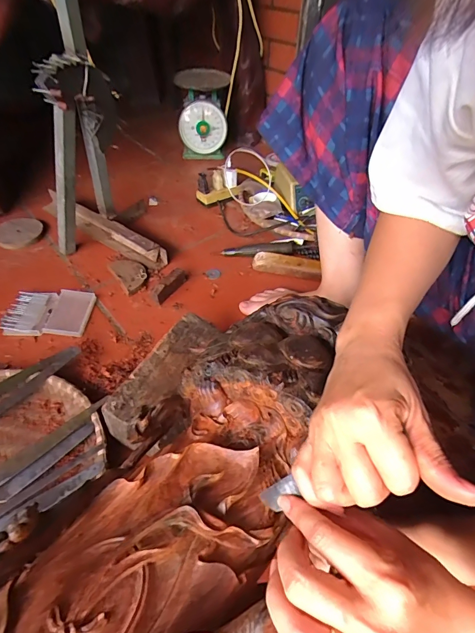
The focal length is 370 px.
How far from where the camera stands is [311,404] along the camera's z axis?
0.29 metres

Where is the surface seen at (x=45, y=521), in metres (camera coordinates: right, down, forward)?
(-0.141, 0.150, 0.268)

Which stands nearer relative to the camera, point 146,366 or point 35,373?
point 146,366

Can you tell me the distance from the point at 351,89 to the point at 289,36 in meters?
0.80

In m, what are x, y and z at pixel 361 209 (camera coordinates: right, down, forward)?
(0.162, -0.139, 0.478)

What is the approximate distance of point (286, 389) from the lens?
0.971ft

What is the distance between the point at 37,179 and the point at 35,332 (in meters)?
0.69

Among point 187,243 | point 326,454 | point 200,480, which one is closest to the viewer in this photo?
point 326,454

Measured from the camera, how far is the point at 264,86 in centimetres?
104.8

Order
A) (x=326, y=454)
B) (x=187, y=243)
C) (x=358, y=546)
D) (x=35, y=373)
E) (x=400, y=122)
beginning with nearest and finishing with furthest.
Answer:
(x=358, y=546) < (x=326, y=454) < (x=400, y=122) < (x=35, y=373) < (x=187, y=243)

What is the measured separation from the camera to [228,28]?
34.83 inches

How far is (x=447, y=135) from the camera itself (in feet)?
0.83

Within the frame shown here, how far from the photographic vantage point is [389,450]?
0.21 m

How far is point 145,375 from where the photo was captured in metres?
0.48

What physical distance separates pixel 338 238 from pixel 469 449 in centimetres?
31.1

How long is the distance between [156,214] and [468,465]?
0.76 metres

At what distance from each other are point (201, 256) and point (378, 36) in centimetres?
46.3

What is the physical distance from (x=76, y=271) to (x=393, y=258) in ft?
2.03

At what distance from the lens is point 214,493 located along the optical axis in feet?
0.89

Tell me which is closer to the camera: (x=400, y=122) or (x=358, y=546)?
(x=358, y=546)

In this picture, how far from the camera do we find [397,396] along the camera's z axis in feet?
0.73

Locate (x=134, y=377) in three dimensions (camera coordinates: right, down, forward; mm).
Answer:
(-132, 79, 473)

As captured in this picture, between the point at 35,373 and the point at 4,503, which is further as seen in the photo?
the point at 35,373
